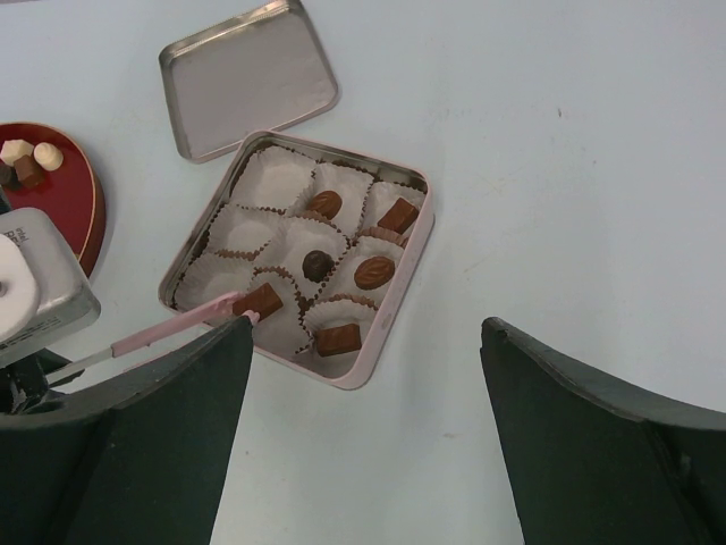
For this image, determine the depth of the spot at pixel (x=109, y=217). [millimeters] About 468 mm from the camera.
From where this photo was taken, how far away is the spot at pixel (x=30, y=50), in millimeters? Maybe 593 mm.
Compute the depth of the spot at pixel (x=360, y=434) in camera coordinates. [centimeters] Looks like 34.6 cm.
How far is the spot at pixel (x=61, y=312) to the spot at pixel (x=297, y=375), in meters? About 0.238 m apart.
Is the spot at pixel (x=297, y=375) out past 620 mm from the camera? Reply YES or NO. NO
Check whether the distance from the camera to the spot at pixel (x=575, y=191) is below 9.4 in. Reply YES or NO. NO
